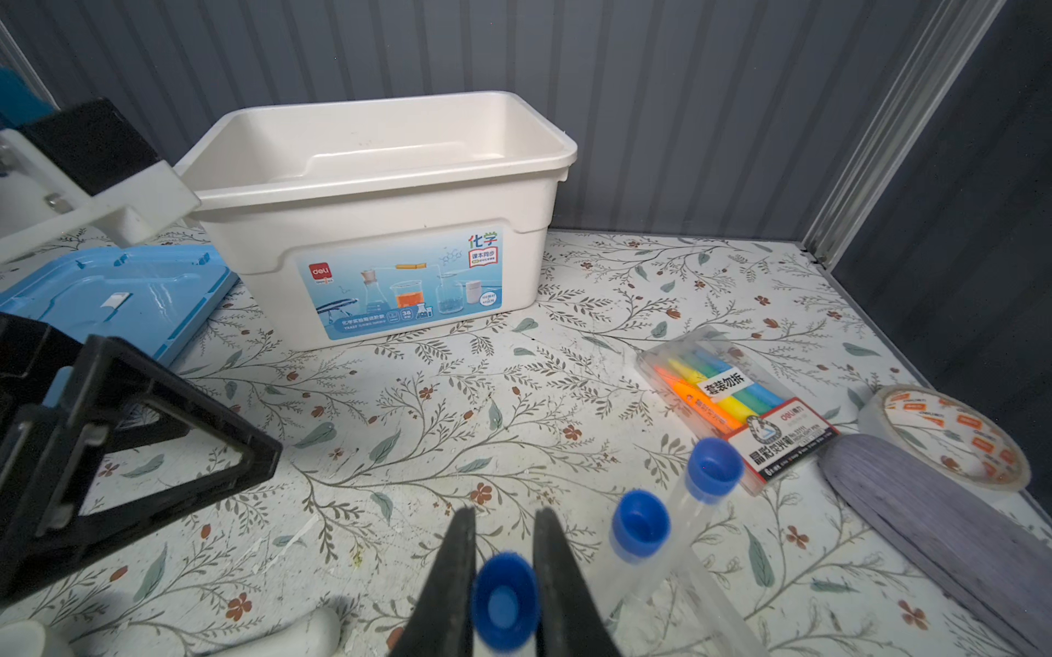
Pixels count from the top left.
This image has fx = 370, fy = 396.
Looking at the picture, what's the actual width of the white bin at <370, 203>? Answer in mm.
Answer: Roughly 276 millimetres.
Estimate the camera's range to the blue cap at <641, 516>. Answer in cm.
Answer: I'd estimate 11.3 centimetres.
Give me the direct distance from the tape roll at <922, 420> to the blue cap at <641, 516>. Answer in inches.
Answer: ~15.3 inches
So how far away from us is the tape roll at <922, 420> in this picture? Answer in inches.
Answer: Roughly 12.8 inches.
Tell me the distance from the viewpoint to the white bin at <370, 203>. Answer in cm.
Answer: I'd say 29.0 centimetres.
